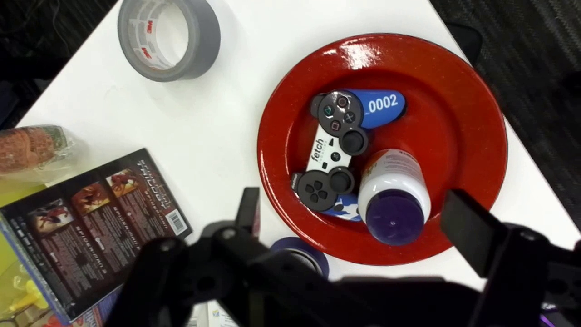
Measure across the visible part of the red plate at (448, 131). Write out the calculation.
True span ≈ 26.3 cm
Edge pixels: (295, 231), (467, 64)
Apparent span = √((467 − 295)² + (231 − 64)²) = 240 px
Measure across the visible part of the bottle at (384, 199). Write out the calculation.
True span ≈ 6.2 cm
Edge pixels: (359, 208), (425, 187)
Apparent span = √((425 − 359)² + (208 − 187)²) = 69 px
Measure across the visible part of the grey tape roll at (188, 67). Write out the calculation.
True span ≈ 11.0 cm
Edge pixels: (120, 40), (220, 40)
Apparent span = 220 − 120 = 100 px
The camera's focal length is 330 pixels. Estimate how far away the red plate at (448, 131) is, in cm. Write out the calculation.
Depth = focal length × true span ÷ apparent span = 330 × 26.3 ÷ 240 = 36.2 cm
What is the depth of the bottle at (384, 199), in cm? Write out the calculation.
Depth = focal length × true span ÷ apparent span = 330 × 6.2 ÷ 69 = 29.7 cm
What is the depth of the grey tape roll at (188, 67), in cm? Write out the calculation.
Depth = focal length × true span ÷ apparent span = 330 × 11.0 ÷ 100 = 36.3 cm
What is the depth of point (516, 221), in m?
0.37
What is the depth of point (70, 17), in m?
1.30
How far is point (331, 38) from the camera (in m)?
0.36
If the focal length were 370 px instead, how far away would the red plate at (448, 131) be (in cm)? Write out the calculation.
Depth = focal length × true span ÷ apparent span = 370 × 26.3 ÷ 240 = 40.5 cm
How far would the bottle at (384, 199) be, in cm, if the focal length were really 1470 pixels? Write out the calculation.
Depth = focal length × true span ÷ apparent span = 1470 × 6.2 ÷ 69 = 132.1 cm
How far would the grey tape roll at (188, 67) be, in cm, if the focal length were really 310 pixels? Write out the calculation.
Depth = focal length × true span ÷ apparent span = 310 × 11.0 ÷ 100 = 34.1 cm
